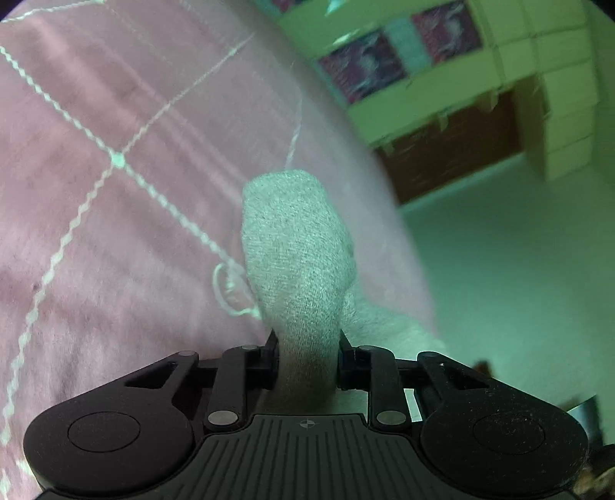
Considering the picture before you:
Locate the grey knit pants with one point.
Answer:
(299,246)

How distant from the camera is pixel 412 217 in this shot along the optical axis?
122.97 inches

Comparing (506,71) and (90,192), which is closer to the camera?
(90,192)

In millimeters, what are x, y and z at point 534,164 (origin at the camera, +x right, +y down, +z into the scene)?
(2472, -1086, 2239)

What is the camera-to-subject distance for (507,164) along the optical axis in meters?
2.57

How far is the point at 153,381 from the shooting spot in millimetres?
78

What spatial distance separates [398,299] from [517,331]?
2.20m

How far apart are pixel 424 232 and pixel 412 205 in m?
0.43

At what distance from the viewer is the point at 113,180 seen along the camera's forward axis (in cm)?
12.2

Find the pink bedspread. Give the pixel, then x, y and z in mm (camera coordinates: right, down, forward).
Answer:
(96, 200), at (-100, -31, 110)

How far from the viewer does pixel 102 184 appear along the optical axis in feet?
0.38

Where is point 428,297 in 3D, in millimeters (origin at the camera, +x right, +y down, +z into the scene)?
(398, 105, 877)

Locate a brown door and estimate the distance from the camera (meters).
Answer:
(453, 150), 2.593 meters

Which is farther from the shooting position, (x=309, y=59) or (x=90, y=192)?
(x=309, y=59)

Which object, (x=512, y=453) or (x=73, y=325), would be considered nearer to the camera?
(x=512, y=453)

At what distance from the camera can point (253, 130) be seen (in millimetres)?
278

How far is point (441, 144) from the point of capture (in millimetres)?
2546

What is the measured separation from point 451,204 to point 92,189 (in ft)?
10.81

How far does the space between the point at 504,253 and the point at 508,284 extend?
1.054ft

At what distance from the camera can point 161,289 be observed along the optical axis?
0.14m
